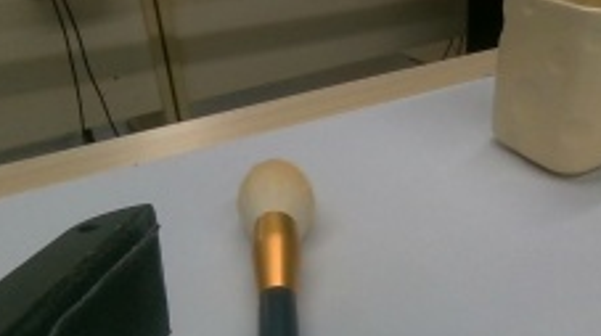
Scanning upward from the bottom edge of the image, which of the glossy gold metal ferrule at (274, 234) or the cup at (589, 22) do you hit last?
The cup
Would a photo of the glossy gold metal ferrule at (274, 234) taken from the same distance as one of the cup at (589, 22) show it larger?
No
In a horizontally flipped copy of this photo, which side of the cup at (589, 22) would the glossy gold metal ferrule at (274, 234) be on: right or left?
Right
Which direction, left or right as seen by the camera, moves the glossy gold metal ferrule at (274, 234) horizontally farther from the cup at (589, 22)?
Left
